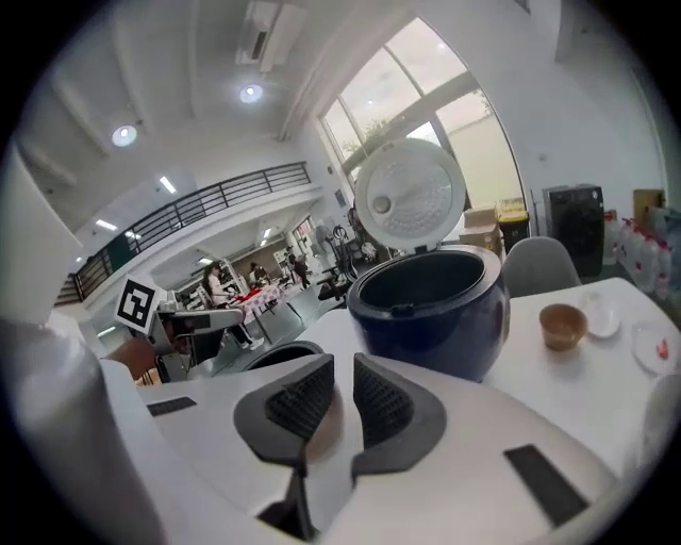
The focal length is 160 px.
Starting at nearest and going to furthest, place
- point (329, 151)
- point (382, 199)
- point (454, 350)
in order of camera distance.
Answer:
point (454, 350) → point (382, 199) → point (329, 151)

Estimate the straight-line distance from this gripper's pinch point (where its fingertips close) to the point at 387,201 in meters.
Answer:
0.40

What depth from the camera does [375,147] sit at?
123.97 inches

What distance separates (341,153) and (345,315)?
16.353ft

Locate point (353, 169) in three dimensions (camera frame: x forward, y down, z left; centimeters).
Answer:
(397.4, -294.0, -27.5)

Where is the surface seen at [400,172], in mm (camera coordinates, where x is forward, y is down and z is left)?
(352, -259, -142)

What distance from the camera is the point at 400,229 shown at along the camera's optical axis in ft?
1.31

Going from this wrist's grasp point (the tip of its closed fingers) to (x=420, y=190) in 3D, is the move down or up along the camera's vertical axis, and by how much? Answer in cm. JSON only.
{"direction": "up", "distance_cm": 26.6}

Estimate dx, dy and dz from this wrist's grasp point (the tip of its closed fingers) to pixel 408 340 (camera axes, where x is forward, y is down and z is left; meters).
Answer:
(0.089, 0.030, -0.091)

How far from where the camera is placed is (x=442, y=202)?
1.095 feet

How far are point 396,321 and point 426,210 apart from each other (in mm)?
307

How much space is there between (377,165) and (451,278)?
334mm

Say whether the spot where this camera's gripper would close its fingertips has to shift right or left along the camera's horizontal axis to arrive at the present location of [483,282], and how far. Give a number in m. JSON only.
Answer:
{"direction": "right", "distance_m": 0.194}

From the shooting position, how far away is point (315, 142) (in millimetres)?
4038

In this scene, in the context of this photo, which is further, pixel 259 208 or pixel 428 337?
pixel 259 208

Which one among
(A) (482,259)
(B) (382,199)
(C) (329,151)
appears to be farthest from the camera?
(C) (329,151)

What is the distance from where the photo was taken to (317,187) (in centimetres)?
492.1

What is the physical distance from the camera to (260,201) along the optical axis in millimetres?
4104

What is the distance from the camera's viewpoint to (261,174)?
422.9 centimetres

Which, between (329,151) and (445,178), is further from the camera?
(329,151)

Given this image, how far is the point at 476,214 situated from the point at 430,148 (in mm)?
2583

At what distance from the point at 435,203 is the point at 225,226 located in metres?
5.00

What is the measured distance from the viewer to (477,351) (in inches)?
6.86

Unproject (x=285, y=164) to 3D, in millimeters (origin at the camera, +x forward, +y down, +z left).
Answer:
(4561, -3715, 1925)

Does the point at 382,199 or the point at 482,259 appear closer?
the point at 482,259

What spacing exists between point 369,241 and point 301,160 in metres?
3.87

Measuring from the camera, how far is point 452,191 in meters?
0.31
